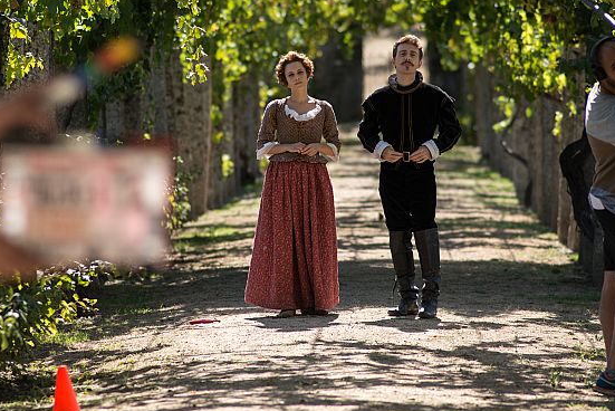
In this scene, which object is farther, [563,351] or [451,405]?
[563,351]

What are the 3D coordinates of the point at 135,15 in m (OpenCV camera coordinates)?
(-1.57, -1.74, 27.76)

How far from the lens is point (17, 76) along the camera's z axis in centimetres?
2043

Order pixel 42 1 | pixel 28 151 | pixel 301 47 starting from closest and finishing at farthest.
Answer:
pixel 28 151 → pixel 42 1 → pixel 301 47

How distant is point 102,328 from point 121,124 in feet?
29.1

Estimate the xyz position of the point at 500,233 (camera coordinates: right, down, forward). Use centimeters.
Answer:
(240, 35, 3782)

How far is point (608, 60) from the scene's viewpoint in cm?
1538

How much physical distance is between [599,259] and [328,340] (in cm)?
785

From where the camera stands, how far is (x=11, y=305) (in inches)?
627

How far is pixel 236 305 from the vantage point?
2315 centimetres

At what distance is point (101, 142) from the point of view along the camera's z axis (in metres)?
27.7

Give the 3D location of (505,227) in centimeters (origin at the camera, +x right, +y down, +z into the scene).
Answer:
(259, 29, 3989)

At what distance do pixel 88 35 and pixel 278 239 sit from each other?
617cm

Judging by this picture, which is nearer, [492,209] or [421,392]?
[421,392]

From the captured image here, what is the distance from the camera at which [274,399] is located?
46.9 feet

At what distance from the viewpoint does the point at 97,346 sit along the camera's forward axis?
64.6ft

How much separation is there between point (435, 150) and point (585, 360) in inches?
93.1

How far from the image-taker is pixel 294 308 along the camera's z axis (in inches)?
821

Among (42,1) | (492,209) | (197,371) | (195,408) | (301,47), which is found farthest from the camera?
(301,47)

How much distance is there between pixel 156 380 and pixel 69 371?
1634 mm

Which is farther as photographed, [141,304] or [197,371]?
[141,304]

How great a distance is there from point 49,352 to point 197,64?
7.05 meters

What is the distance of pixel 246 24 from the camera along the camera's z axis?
4746 centimetres
